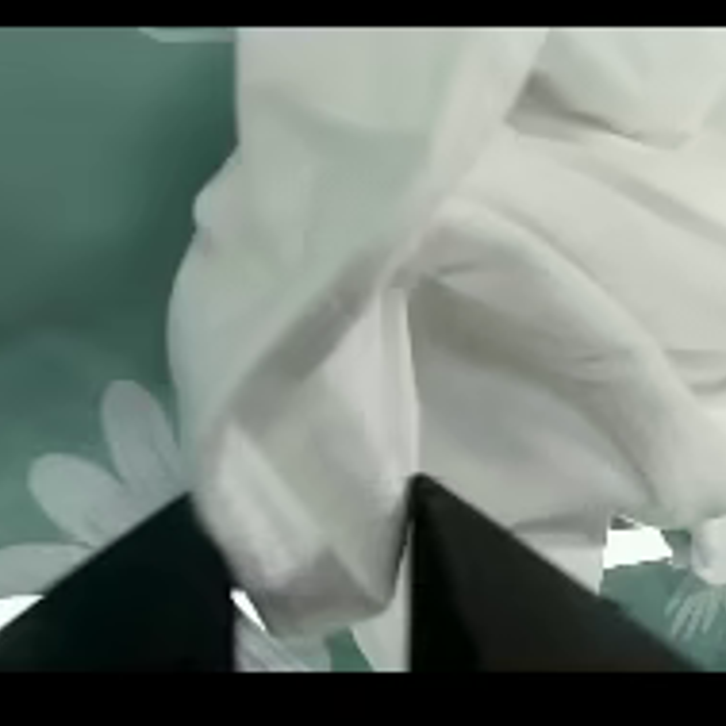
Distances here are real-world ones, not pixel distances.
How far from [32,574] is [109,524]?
0.061 ft

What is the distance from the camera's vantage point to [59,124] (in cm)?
16.5

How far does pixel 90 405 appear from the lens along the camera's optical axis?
185mm

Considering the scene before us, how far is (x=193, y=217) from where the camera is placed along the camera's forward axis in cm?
18.9

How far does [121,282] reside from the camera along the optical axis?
18.2 centimetres

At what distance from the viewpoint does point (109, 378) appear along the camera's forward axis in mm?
186

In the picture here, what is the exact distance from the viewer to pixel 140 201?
180mm

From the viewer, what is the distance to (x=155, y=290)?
188 mm

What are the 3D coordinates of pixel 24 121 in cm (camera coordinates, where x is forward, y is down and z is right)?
(16.0, -4.3, -5.9)

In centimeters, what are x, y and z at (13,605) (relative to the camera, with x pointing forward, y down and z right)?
(18.6, 4.9, -7.1)

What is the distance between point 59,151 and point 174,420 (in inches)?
2.49

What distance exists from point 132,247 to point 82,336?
20mm

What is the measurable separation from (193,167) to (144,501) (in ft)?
0.239

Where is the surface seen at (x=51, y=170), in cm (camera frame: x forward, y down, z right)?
(16.6, -3.5, -5.7)

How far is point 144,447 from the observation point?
0.645 feet

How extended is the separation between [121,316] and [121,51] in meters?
0.051

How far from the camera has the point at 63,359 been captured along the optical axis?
17.8 centimetres

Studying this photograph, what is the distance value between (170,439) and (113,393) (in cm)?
1.9
